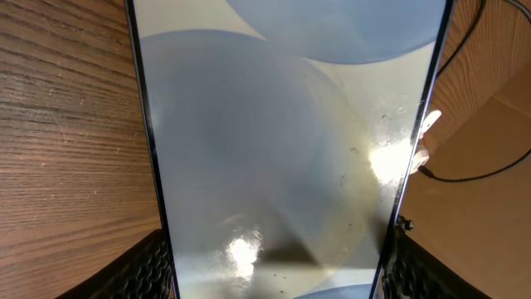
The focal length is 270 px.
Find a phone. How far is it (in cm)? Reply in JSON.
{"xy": [286, 82], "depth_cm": 6.9}
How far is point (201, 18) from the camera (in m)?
0.064
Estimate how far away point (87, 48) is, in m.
0.118
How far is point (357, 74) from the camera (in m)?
0.068
